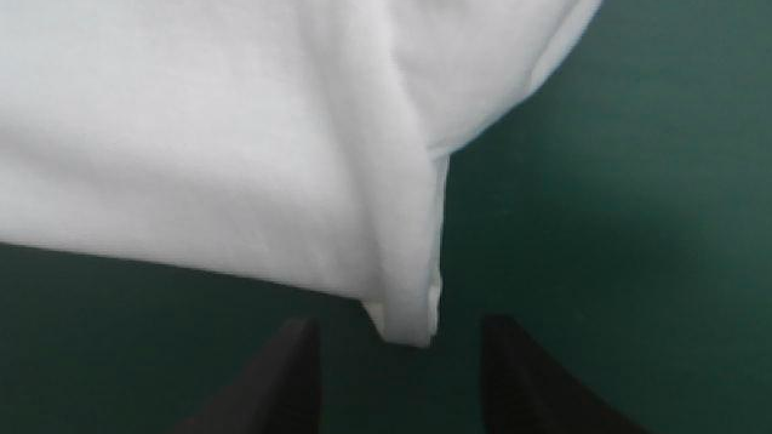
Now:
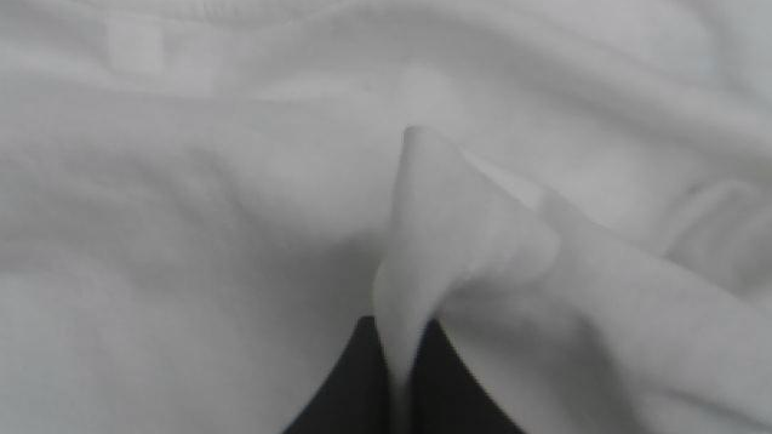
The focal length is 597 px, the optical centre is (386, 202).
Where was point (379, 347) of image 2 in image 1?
on the gripper
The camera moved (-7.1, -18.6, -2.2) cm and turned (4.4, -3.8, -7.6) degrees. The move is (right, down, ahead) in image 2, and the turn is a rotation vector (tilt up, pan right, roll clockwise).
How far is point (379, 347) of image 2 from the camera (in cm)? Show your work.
In image 1: it moves with the camera, so can't triangulate
Estimated depth ~ 10.3 cm
